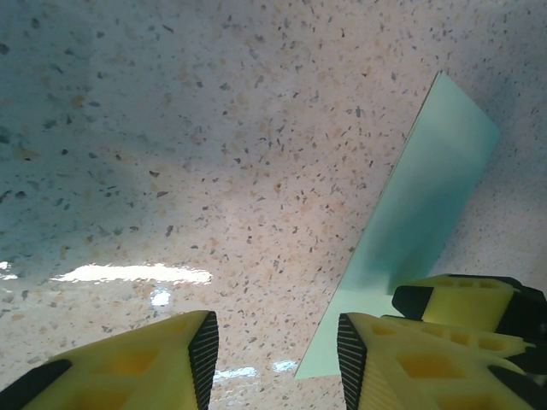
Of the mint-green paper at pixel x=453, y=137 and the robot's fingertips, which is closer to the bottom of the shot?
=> The robot's fingertips.
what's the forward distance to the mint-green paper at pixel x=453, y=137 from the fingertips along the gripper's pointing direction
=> 135 mm.
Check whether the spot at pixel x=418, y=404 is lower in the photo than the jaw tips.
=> Yes.
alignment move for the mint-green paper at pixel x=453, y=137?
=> 107 mm to the right; 17 mm up.
